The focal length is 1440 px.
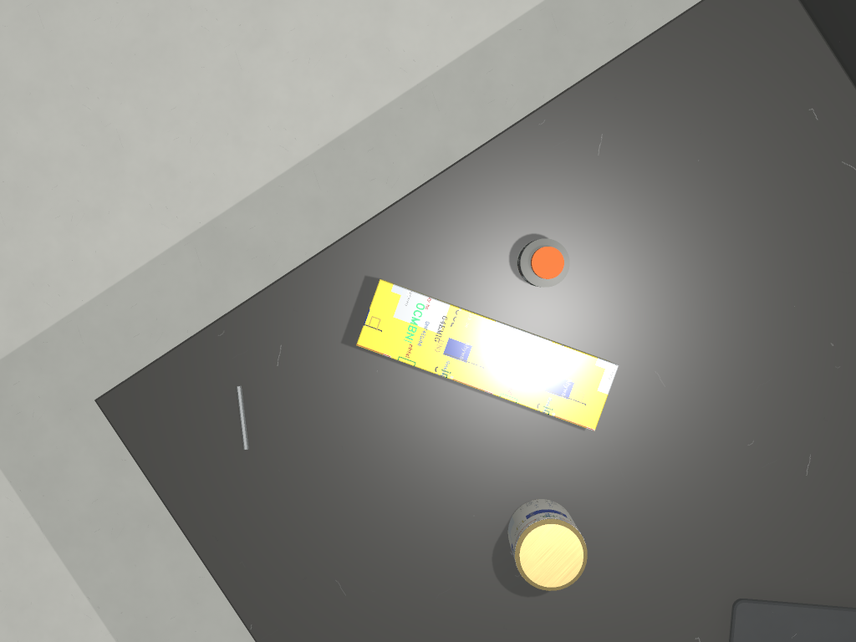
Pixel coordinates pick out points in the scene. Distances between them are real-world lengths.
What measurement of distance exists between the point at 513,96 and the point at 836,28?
0.527 meters

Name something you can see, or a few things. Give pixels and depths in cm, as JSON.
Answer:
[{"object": "bottle", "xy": [543, 262], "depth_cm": 132.6}, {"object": "can", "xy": [547, 545], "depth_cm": 130.8}]

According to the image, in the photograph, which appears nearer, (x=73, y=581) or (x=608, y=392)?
(x=608, y=392)

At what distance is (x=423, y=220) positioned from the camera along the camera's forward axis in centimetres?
141.9

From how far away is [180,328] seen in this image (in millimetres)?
2134

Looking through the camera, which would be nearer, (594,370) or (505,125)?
(594,370)

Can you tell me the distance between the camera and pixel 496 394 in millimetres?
1360

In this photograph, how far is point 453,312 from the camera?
1357mm

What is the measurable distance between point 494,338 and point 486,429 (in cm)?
11.3

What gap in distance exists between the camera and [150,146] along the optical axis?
6.970 ft

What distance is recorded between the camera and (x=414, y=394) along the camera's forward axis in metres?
1.425

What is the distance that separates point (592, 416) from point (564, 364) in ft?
0.184

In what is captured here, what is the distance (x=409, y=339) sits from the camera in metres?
1.358

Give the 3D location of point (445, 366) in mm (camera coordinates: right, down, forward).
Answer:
(17, 43, 1359)

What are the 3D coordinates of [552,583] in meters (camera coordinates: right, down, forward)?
(0.113, 0.239, 1.309)

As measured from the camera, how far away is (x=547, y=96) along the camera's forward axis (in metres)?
2.122

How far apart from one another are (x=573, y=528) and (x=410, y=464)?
19.6 cm
